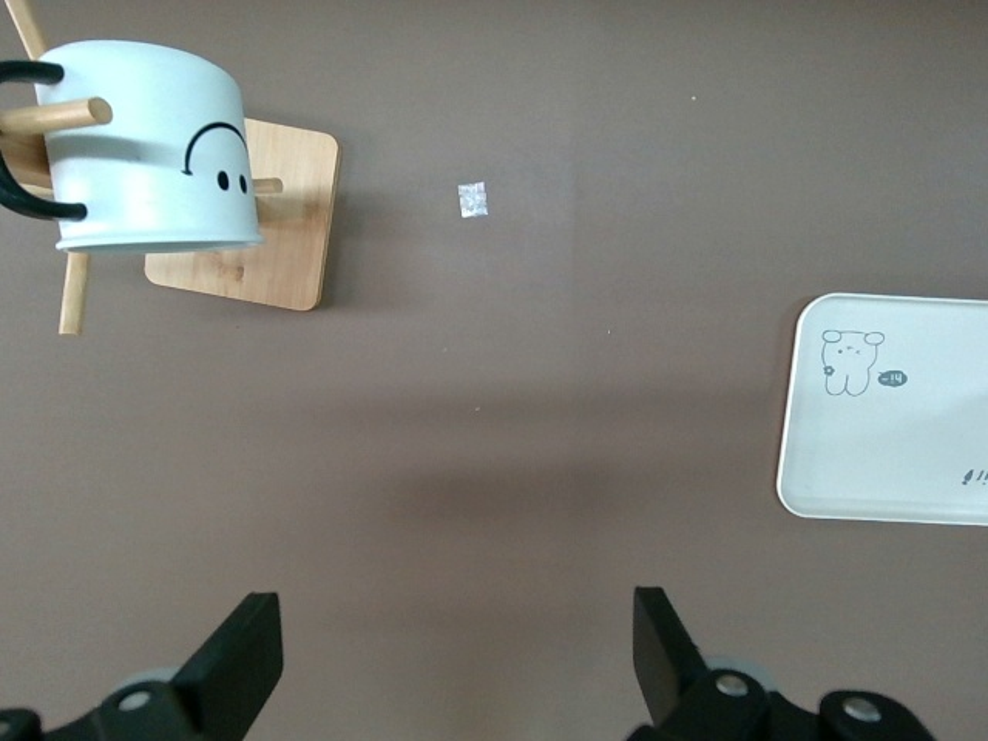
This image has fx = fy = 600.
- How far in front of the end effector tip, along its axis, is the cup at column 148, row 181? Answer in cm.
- approximately 11.7 centimeters
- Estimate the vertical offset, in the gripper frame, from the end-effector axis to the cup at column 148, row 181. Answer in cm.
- up 14.1 centimeters
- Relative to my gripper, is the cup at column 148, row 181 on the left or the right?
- left
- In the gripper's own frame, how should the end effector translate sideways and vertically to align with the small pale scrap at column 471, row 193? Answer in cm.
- left 1.5 centimeters; up 19.5 centimeters
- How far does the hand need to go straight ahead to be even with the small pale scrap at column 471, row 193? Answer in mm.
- approximately 399 millimeters
